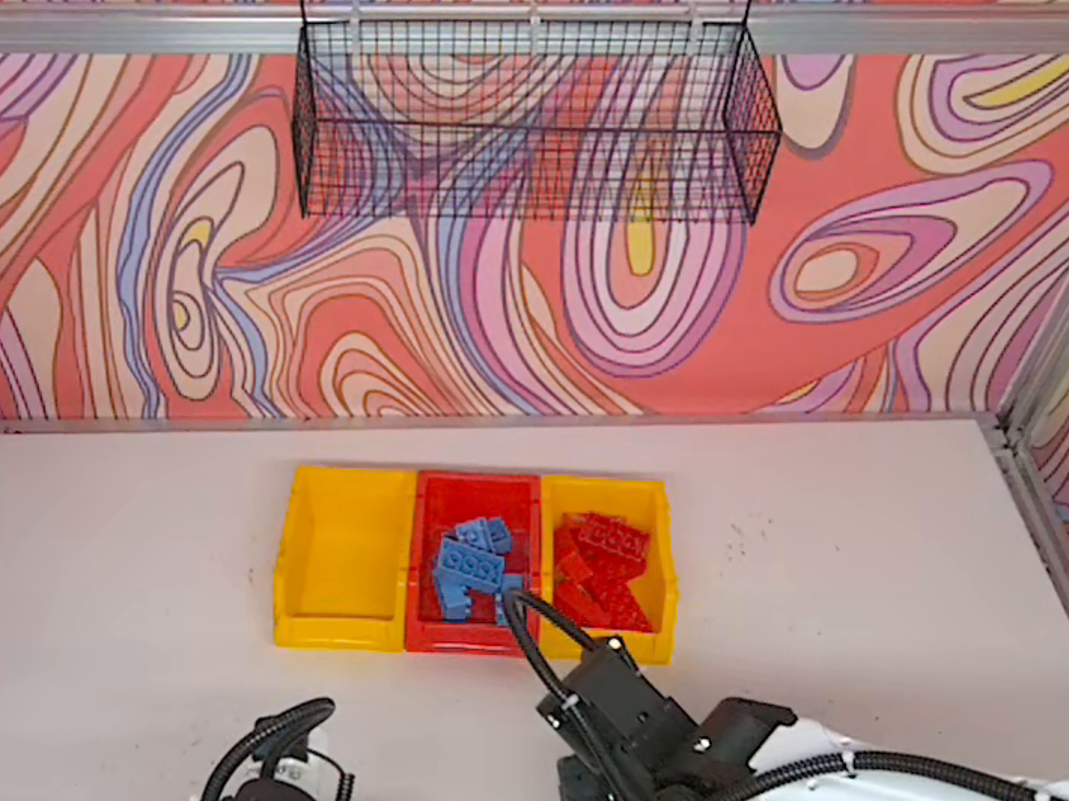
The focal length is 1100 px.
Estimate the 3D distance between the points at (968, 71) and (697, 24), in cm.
27.3
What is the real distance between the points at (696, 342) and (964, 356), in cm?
30.8
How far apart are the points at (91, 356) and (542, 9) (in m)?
0.607
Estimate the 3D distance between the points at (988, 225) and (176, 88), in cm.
79.8
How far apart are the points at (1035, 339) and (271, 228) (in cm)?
84.1
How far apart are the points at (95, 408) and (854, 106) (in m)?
0.857
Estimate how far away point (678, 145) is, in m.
1.049
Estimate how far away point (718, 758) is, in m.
0.631
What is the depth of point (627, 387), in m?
1.266
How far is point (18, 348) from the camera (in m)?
1.201
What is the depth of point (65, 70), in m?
0.980
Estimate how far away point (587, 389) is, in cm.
127.0
